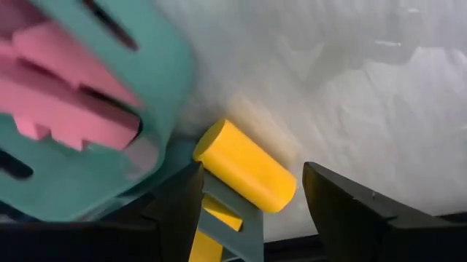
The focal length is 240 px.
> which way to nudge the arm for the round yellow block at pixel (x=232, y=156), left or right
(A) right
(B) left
(B)
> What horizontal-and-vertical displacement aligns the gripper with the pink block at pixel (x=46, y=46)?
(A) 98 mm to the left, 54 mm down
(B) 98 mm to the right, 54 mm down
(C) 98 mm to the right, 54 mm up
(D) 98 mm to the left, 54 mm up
(D)
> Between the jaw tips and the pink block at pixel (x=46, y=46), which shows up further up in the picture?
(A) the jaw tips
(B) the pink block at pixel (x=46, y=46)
(B)
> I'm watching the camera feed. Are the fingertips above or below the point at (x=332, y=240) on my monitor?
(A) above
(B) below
(A)
